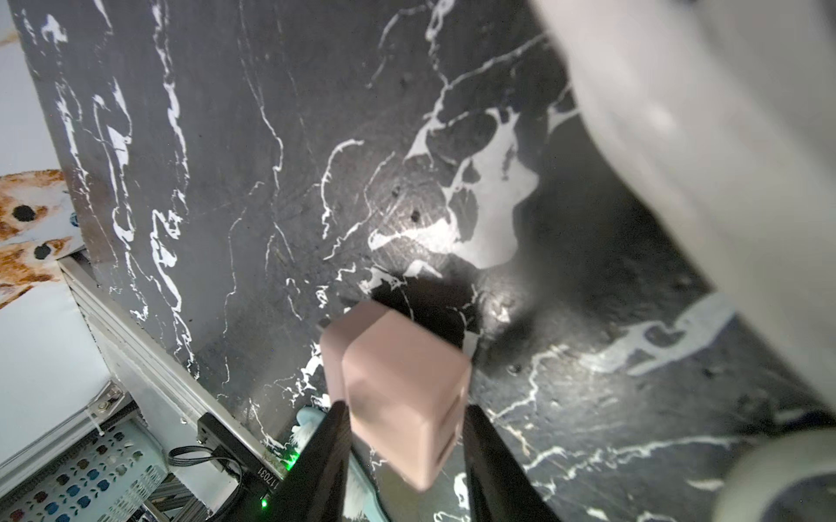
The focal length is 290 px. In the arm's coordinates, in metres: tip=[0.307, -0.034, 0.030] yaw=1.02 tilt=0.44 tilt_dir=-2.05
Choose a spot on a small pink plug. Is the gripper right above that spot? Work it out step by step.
Small pink plug: at (397, 388)
Where the gripper would land: (435, 366)
Error right in the image ~ -0.002 m
Error up in the image ~ 0.020 m, ignoring height (the point only appears below the landing spot because of the viewpoint)
Image right, in the arm's axes = (cos(yaw), sin(yaw)) = (cos(1.02), sin(1.02)) = (0.523, 0.852)
Image up, in the arm's axes = (-sin(yaw), cos(yaw)) = (-0.852, 0.523)
Move = error right * image right + error up * image up = -0.002 * (0.523, 0.852) + 0.020 * (-0.852, 0.523) = (-0.018, 0.009) m
New position = tip + move = (0.307, -0.034) + (-0.018, 0.009) = (0.289, -0.025) m
Distance to move = sqrt((-0.018)**2 + 0.009**2) = 0.02012 m
Lined up (within 0.02 m)? 0.02012 >= 0.02, so no
